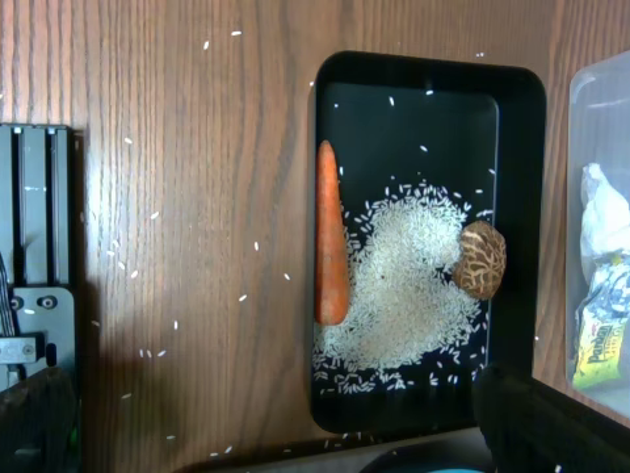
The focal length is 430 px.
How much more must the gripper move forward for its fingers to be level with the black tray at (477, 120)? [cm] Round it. around 29 cm
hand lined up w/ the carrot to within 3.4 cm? no
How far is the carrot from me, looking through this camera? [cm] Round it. around 31 cm
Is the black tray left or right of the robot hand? right
